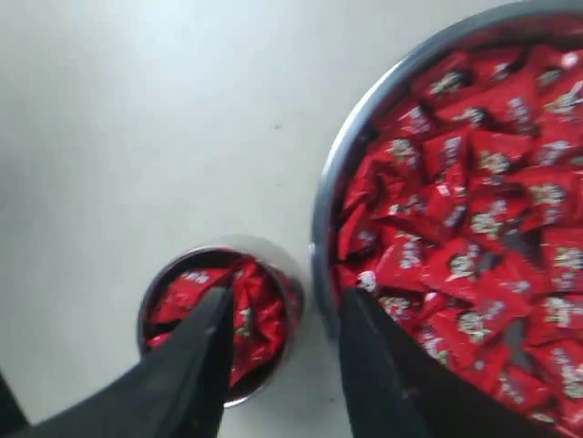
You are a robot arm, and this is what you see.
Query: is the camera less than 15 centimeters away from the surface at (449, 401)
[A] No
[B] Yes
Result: B
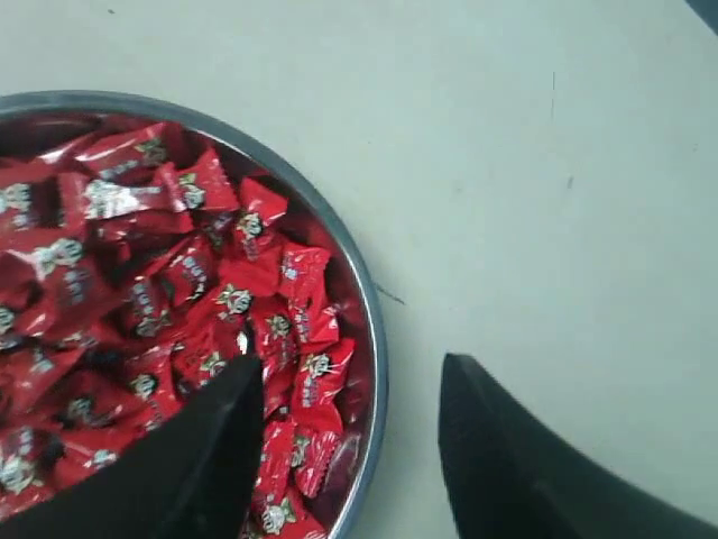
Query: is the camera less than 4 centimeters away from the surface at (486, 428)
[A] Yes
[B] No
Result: B
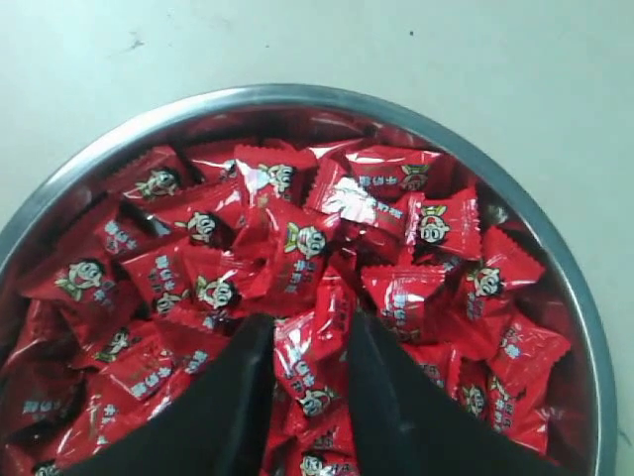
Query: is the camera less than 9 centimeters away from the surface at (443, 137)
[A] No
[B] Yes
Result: A
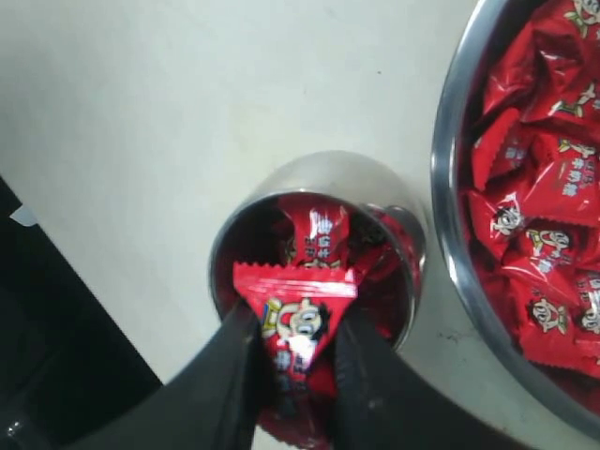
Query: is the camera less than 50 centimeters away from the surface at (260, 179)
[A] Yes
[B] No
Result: A
